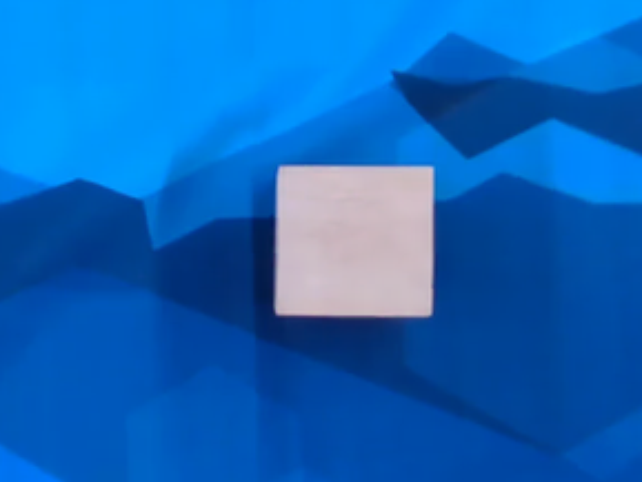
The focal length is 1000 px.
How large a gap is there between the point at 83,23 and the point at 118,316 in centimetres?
13.0

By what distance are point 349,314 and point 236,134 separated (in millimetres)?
104

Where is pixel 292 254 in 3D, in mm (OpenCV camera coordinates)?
(-11, 5, 388)

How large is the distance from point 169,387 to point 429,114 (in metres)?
0.166

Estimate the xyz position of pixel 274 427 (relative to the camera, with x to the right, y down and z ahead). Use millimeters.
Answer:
(-21, 82, 439)

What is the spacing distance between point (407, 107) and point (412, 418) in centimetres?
13.7

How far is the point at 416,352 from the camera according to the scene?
441 mm

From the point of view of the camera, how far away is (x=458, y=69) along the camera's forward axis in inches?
17.51

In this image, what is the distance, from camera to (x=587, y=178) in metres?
0.445

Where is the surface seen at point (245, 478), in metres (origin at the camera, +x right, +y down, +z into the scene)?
(-0.033, 0.105, 0.438)

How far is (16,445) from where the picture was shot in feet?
1.431

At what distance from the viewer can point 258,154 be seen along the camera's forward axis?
0.441 meters

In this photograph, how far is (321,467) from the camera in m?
0.439

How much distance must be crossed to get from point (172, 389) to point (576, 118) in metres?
0.213

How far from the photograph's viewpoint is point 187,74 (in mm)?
441

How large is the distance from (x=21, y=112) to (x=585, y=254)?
255mm

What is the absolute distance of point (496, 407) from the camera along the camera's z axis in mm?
441

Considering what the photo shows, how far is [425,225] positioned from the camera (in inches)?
15.26
